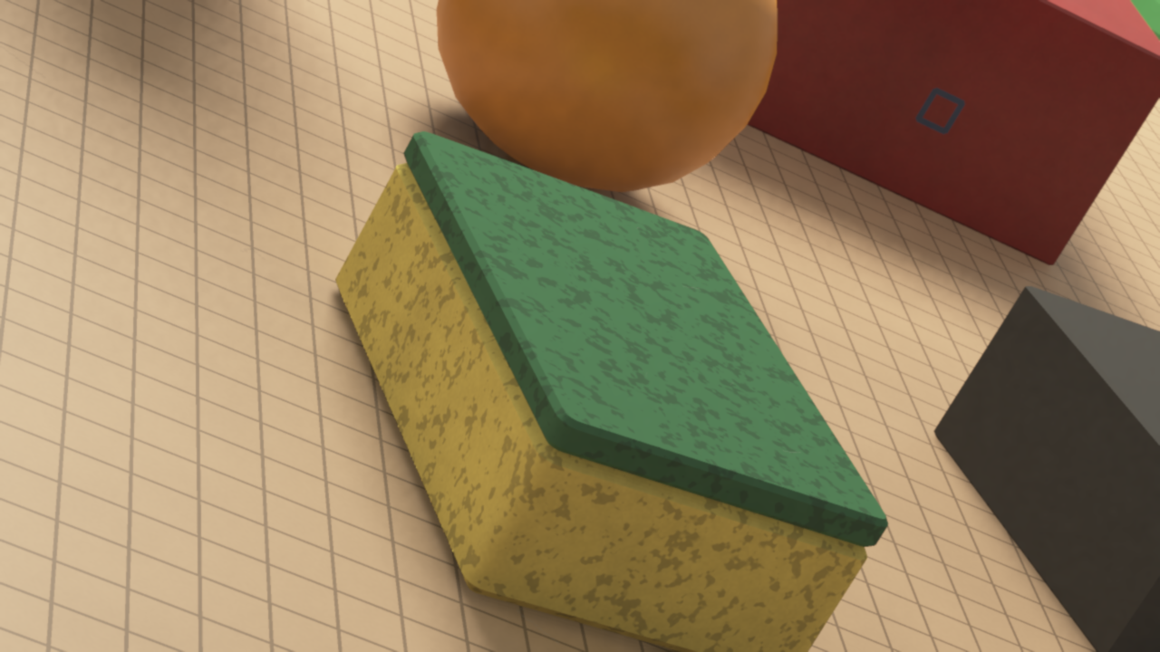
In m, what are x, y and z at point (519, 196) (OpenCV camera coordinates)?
(-0.011, -0.023, 0.577)

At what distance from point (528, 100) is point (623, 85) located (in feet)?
0.070

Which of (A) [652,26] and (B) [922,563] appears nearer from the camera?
(B) [922,563]

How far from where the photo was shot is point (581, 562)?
515 mm

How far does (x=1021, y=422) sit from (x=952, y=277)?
134 mm

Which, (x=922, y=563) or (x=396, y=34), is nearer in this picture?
(x=922, y=563)

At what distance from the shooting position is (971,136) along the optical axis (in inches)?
32.45

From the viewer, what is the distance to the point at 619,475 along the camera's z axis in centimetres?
51.0

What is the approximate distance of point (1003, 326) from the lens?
675 millimetres

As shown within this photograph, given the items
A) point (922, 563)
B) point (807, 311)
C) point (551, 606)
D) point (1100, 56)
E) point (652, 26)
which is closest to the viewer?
point (551, 606)

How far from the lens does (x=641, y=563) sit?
519mm

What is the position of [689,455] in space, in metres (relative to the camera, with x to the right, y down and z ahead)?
(0.018, 0.021, 0.512)

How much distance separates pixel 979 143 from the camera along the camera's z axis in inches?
32.49

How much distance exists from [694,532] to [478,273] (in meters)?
0.060

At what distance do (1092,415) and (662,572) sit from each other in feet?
0.505

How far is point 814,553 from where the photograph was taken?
0.528m

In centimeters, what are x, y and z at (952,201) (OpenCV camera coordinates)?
(9.8, -3.3, 83.2)

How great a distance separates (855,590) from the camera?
592 millimetres

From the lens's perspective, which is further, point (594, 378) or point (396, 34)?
point (396, 34)

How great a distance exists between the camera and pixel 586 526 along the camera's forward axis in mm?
512

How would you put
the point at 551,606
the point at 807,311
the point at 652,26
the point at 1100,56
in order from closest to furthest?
the point at 551,606
the point at 652,26
the point at 807,311
the point at 1100,56

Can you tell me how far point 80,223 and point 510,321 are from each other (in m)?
0.087

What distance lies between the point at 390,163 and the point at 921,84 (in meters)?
0.200
